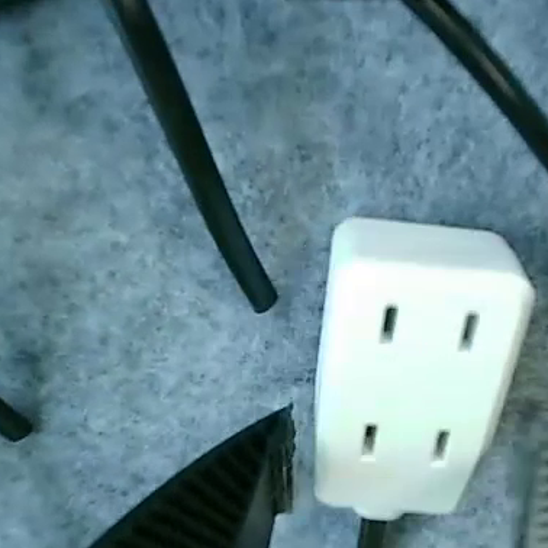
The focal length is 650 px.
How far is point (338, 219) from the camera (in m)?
0.119
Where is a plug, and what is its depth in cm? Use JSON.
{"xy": [426, 310], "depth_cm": 10.5}
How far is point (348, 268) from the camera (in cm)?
10.3
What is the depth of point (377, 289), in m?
0.104
